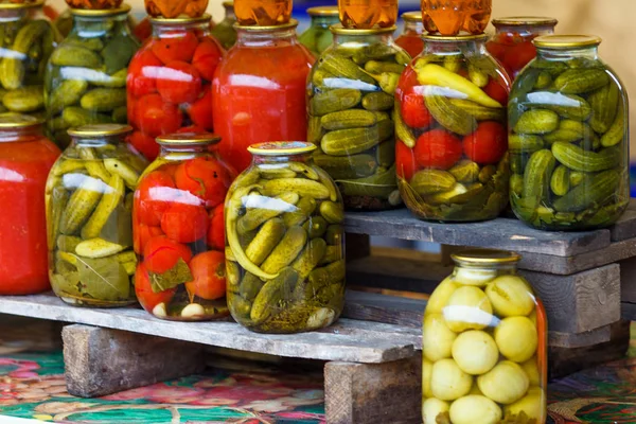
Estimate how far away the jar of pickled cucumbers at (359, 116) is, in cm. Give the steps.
Edges: (364, 29), (352, 209)
Physical span ≈ 23.6 cm
Apparent span = √((364 - 352)² + (209 - 29)²) = 180 px
Focal length ≈ 1980 px
Distance = focal length × physical span / apparent span = 1980 × 23.6 / 180 = 259.6 cm
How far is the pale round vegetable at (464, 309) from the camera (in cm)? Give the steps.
Edges: (441, 312), (493, 311)
Physical span ≈ 6.0 cm
Apparent span = √((493 - 441)² + (312 - 311)²) = 52 px
Distance = focal length × physical span / apparent span = 1980 × 6.0 / 52 = 228.5 cm
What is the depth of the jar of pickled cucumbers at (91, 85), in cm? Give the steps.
Edges: (85, 9), (63, 149)
Physical span ≈ 20.1 cm
Apparent span = √((85 - 63)² + (149 - 9)²) = 142 px
Distance = focal length × physical span / apparent span = 1980 × 20.1 / 142 = 280.3 cm
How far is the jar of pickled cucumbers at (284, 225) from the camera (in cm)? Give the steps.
Edges: (284, 141), (284, 333)
Physical span ≈ 24.2 cm
Apparent span = 333 - 141 = 192 px
Distance = focal length × physical span / apparent span = 1980 × 24.2 / 192 = 249.6 cm
